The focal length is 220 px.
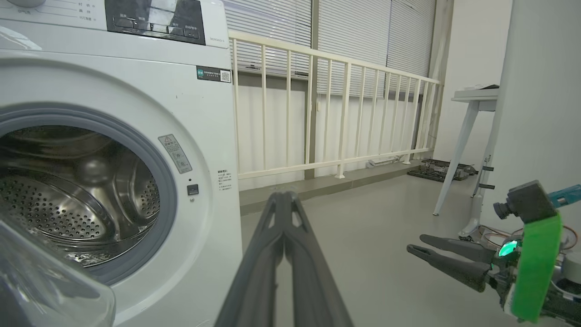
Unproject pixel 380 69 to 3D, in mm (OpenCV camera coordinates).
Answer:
(717, -698, 1738)

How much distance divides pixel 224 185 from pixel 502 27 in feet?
9.401

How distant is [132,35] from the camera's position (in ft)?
1.183

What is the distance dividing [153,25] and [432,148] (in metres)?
2.769

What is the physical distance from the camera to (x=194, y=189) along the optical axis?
1.525 feet

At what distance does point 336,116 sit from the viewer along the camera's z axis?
67.54 inches

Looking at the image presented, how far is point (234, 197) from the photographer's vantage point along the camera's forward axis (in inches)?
19.79

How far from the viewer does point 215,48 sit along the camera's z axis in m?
0.436

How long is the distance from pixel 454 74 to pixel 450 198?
1.433 metres

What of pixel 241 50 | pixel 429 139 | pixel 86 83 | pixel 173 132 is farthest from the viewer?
pixel 429 139

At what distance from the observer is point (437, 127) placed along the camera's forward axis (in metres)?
2.422

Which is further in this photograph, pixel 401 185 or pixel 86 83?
pixel 401 185

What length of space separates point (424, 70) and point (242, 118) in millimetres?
2082

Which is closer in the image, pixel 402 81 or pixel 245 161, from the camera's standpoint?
pixel 245 161

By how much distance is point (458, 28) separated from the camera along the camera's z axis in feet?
7.263

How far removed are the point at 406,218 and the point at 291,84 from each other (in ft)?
3.632

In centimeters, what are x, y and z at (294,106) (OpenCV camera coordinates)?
(4.2, -36.9, 157.8)

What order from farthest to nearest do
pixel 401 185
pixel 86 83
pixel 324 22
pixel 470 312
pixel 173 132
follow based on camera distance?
1. pixel 401 185
2. pixel 324 22
3. pixel 470 312
4. pixel 173 132
5. pixel 86 83

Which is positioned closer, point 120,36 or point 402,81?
point 120,36

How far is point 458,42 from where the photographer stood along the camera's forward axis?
87.80 inches

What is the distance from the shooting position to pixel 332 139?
1745 millimetres

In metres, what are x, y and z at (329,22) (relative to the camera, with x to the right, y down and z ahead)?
(0.292, -0.972, 1.590)

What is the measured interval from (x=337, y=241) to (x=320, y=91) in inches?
39.23
